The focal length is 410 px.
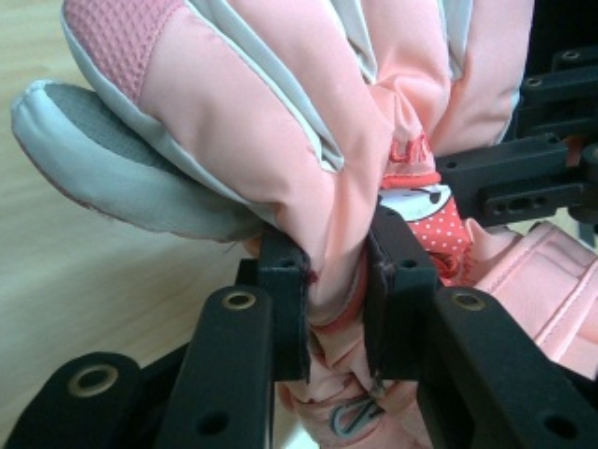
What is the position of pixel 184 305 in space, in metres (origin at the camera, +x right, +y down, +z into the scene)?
(-0.058, 0.041, 0.203)

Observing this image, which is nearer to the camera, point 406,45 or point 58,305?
point 406,45

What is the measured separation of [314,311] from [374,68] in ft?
0.17

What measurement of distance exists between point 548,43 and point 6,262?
24.3 centimetres

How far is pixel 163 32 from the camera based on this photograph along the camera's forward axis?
0.225ft

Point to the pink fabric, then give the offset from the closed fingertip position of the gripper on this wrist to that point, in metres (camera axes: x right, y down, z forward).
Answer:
(270, 120), offset (-0.013, -0.026, -0.040)

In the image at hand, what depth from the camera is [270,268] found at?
7.8cm

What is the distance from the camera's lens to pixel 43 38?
0.23 meters

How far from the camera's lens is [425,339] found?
0.07 meters

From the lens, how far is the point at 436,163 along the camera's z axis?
97mm

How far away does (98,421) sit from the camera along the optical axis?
1.98 inches

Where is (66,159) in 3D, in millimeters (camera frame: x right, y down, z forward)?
(-42, -12, 72)

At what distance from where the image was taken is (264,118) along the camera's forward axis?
0.241 ft

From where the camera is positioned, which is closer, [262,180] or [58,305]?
[262,180]

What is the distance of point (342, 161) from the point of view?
81 mm
